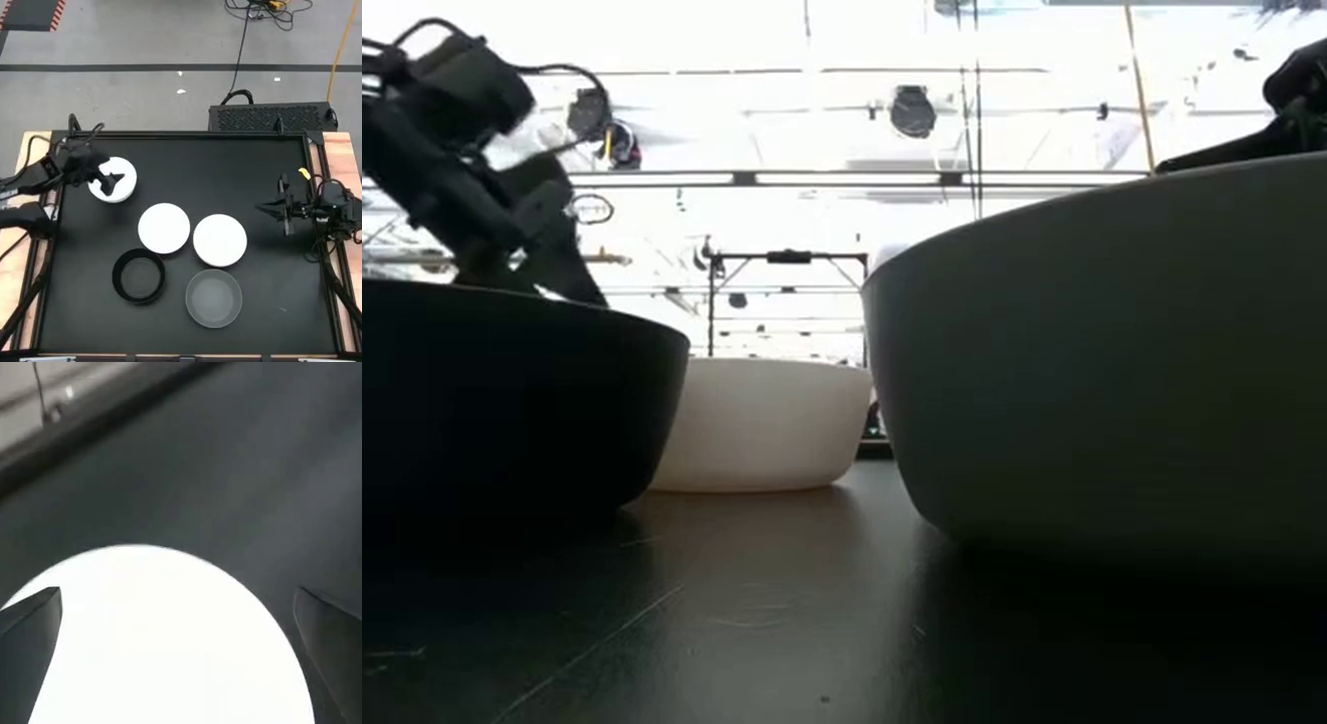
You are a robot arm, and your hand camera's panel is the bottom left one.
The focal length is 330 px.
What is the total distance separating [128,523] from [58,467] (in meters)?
0.09

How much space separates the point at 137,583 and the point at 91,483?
0.13m

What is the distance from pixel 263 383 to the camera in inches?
16.02

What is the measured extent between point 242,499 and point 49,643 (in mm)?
245

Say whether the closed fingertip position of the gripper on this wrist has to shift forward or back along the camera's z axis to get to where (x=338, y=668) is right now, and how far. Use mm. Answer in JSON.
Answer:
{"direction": "back", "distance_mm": 20}

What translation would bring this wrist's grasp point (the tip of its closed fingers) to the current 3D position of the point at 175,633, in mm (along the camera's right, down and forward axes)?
(-3, 33, 79)

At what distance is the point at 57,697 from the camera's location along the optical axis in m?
0.16

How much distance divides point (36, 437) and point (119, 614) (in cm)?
19.0

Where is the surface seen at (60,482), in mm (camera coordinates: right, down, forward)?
(-107, -54, 280)

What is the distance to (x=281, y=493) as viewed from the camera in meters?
0.32

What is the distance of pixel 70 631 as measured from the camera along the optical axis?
0.17m

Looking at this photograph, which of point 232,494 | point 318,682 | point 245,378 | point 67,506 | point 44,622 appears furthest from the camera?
point 245,378

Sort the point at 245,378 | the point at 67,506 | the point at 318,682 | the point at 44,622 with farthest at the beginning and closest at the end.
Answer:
the point at 245,378
the point at 67,506
the point at 318,682
the point at 44,622

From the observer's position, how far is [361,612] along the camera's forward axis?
0.09 metres

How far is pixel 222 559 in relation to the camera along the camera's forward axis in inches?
10.61

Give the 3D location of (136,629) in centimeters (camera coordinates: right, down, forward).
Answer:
(-2.7, 5.0, 18.8)

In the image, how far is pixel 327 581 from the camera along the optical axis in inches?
10.87

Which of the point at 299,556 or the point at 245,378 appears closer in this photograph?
the point at 299,556

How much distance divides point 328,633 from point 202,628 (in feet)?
0.34

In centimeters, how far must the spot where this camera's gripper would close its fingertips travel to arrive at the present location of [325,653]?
4.5

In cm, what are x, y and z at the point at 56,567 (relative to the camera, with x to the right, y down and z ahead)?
(-7.0, 1.4, 17.6)

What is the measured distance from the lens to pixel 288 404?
393mm

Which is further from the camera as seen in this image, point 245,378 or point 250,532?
point 245,378

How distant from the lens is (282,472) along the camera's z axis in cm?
33.3

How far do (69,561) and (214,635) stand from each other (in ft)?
0.30

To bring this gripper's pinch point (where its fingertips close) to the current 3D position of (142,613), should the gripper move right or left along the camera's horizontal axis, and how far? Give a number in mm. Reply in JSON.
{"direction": "left", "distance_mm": 23}

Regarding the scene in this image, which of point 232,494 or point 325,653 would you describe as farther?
point 232,494
